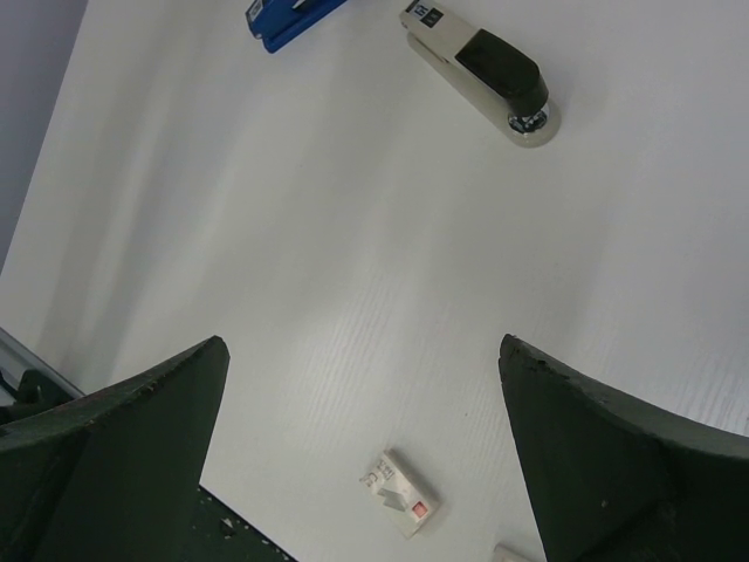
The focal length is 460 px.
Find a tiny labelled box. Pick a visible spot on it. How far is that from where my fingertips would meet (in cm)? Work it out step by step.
Where the fingertips would meet: pixel (362, 347), depth ≈ 14.9 cm
Tiny labelled box: pixel (410, 506), depth ≈ 31.8 cm
Ahead = object depth - fingertip depth = 31.8 - 14.9 = 16.9 cm
Right of the fingertips ≈ 2.9 cm
Down from the fingertips ≈ 13.4 cm
Straight-line distance = √(ahead² + right² + down²) = √(16.9² + 2.9² + 13.4²) = 21.8 cm
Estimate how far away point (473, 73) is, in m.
0.298
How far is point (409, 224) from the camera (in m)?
0.364
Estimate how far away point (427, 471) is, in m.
0.332
